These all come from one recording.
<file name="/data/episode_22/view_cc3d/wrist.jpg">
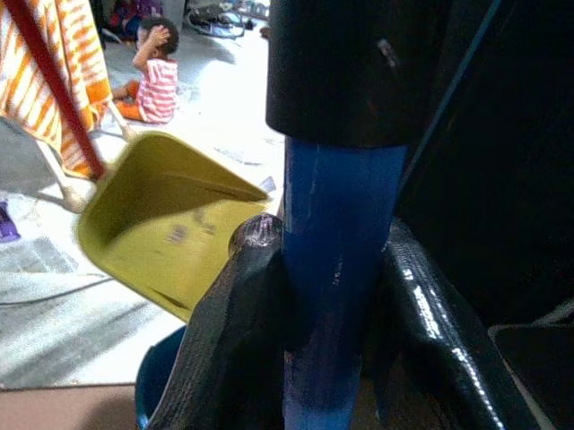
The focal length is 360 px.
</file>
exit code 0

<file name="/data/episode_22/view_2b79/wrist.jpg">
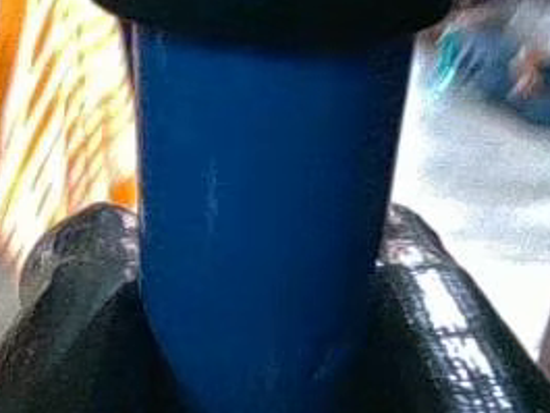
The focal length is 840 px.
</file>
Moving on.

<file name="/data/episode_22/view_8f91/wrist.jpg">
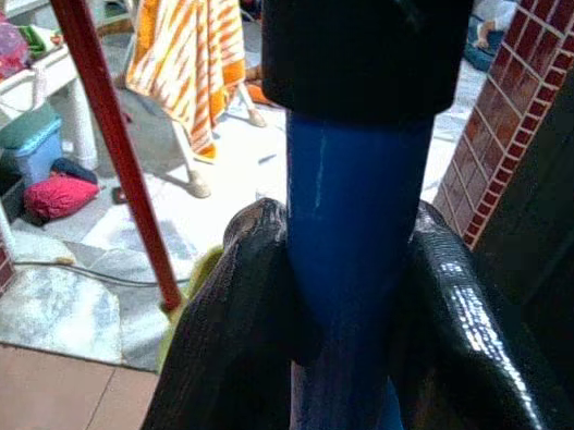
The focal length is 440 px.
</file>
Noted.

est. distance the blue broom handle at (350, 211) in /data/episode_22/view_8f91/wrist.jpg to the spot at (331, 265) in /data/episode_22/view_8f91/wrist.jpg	9 mm
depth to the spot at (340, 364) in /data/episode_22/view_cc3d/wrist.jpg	82 mm
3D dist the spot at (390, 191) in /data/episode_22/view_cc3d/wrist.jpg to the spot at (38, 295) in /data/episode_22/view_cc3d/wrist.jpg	1101 mm
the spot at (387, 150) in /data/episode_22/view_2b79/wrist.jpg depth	63 mm
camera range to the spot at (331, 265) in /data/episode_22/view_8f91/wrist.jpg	65 mm
